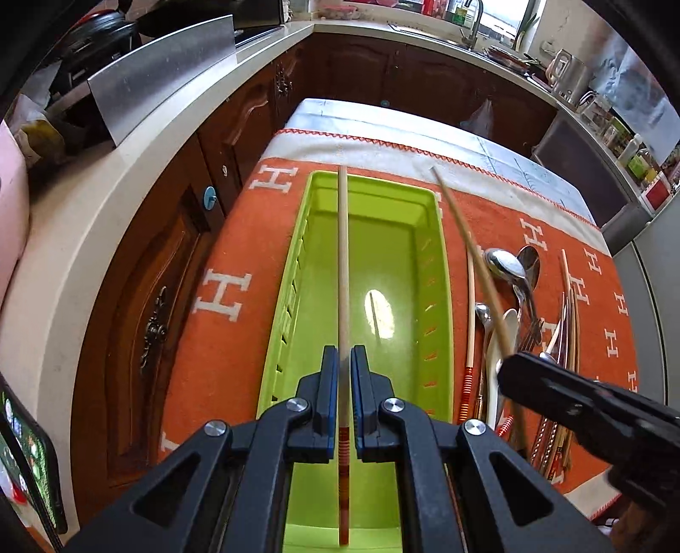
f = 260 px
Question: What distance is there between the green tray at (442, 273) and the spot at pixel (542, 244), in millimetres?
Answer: Approximately 231 millimetres.

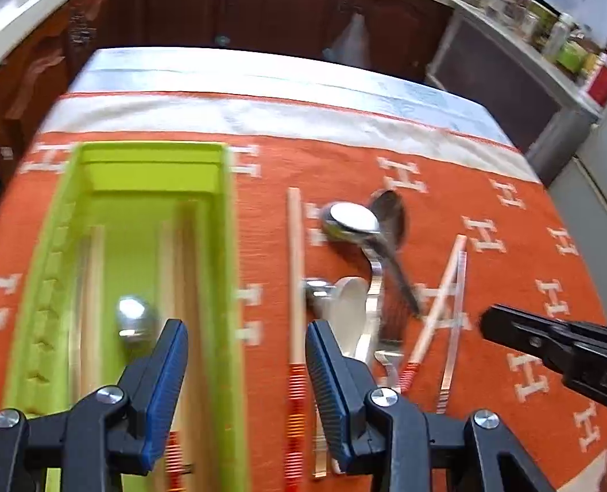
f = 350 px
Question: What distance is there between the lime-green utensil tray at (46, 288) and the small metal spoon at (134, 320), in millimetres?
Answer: Approximately 58 millimetres.

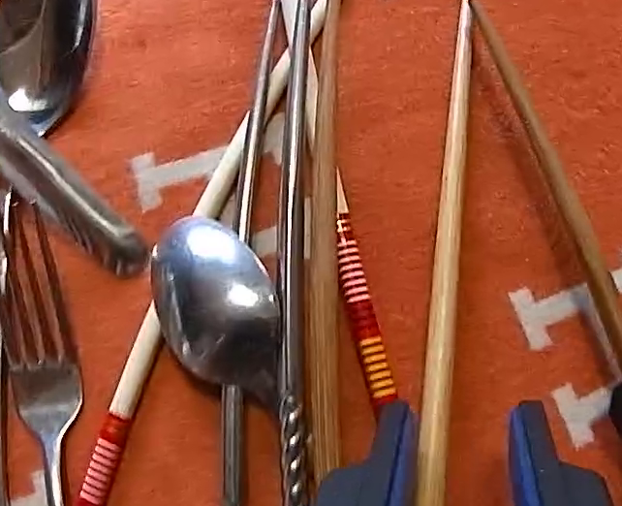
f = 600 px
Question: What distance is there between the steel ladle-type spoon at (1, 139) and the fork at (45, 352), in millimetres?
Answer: Approximately 57 millimetres.

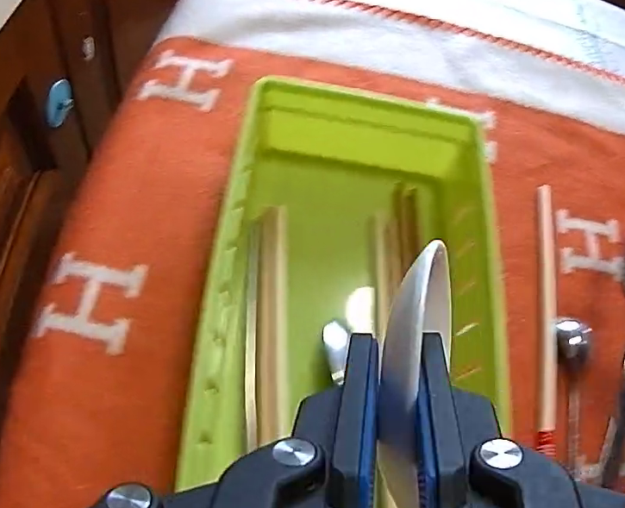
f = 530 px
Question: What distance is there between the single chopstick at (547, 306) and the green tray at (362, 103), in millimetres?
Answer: Approximately 144 millimetres.

